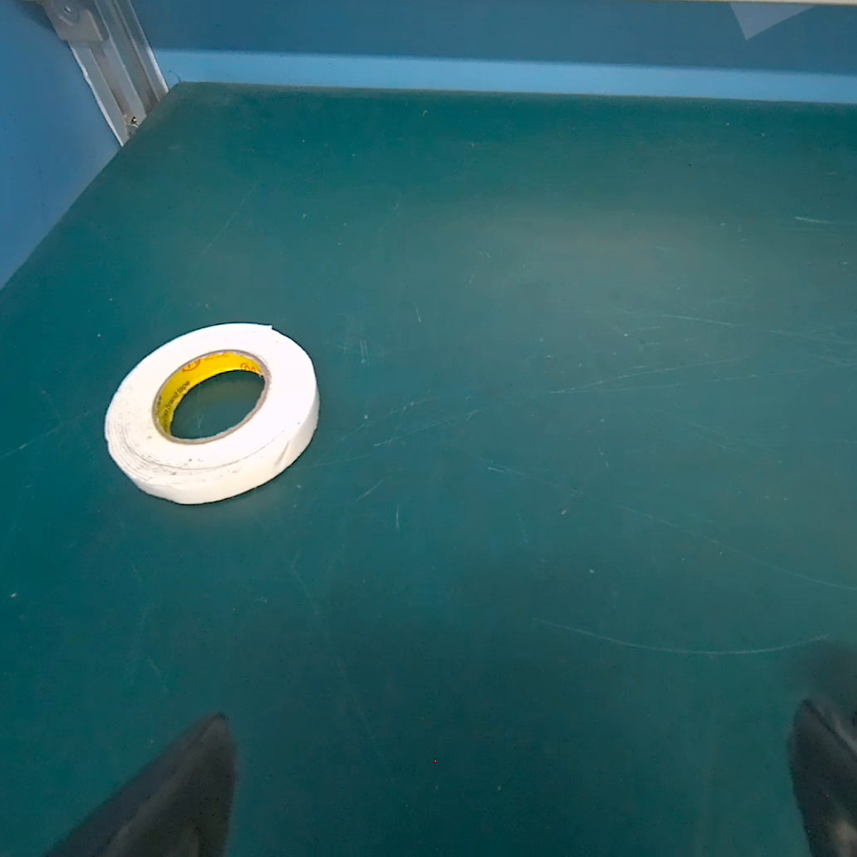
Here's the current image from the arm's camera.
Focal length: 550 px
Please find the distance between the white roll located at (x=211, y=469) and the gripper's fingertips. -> About 0.146m from the white roll.
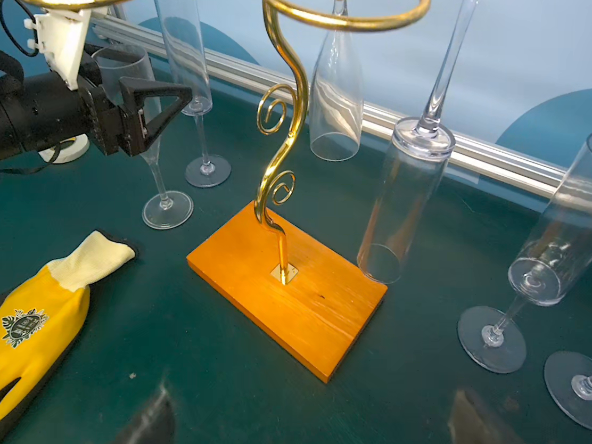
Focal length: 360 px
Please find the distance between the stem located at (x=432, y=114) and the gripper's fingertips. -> About 0.211m from the stem located at (x=432, y=114).
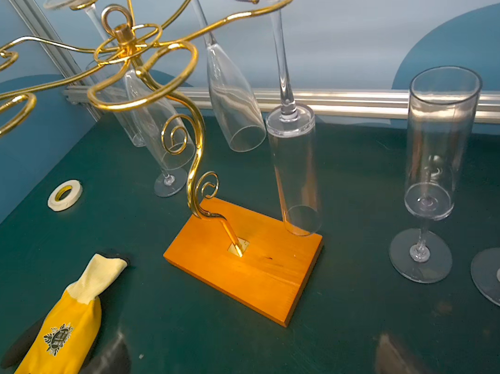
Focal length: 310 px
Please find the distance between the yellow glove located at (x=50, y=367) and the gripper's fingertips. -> About 0.446m from the yellow glove.
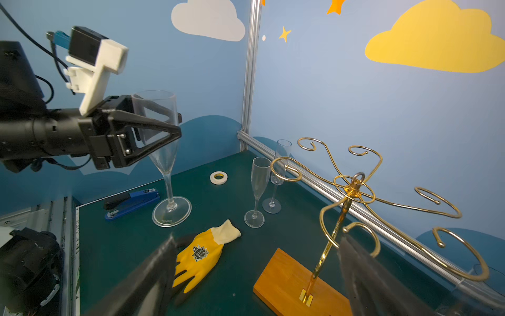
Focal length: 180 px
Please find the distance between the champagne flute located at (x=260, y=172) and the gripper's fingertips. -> About 0.404m from the champagne flute located at (x=260, y=172).
